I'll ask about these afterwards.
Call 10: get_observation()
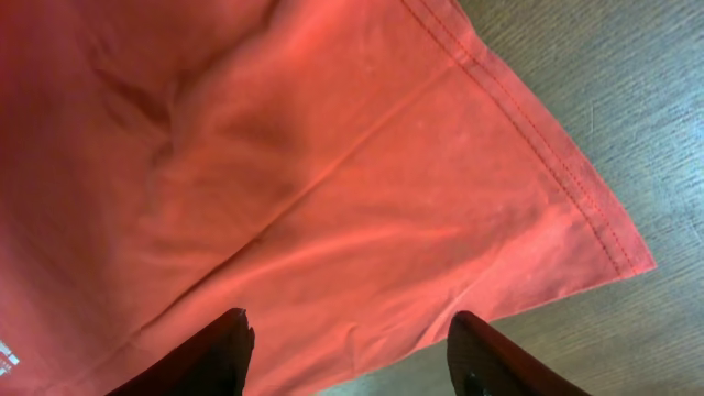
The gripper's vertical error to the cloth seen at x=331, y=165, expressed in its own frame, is 0.9 cm up.
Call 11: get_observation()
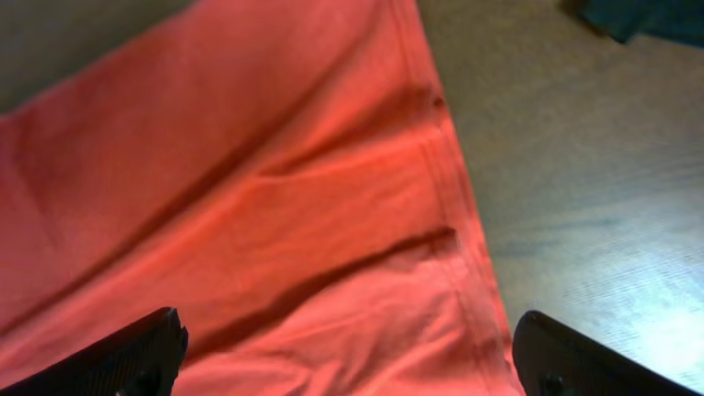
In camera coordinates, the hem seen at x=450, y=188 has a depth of 22.6 cm.
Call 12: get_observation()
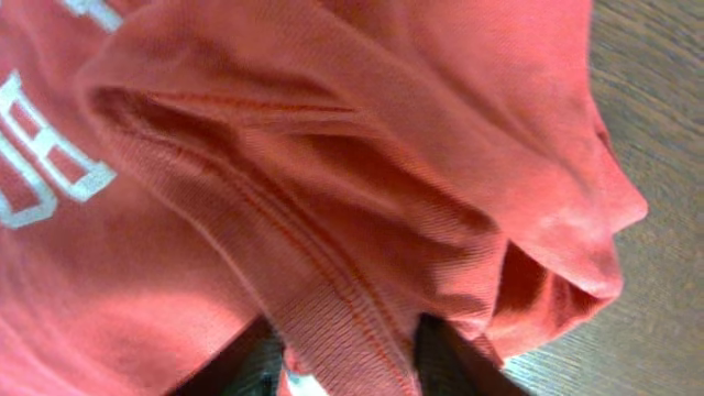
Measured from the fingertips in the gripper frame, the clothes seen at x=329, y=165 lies 0.5 cm to the left, 4.2 cm up and 1.1 cm forward.
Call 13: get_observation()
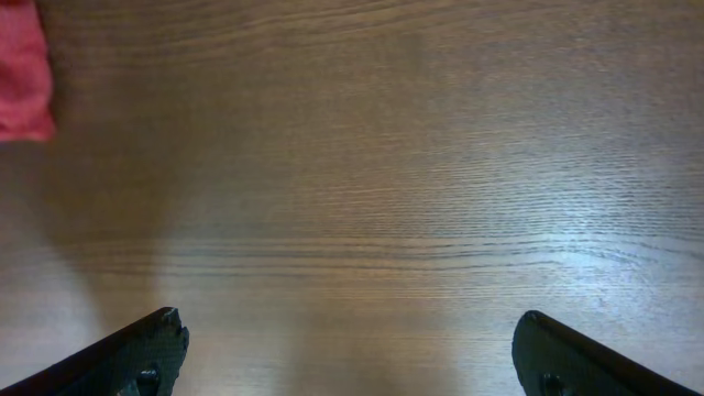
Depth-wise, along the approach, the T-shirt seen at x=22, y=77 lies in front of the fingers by 18.1 cm.
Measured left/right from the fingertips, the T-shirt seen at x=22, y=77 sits 22.4 cm to the left.
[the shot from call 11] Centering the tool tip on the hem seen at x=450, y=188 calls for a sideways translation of 6.4 cm to the right.
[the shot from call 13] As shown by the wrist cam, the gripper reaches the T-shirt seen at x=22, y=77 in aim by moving up.
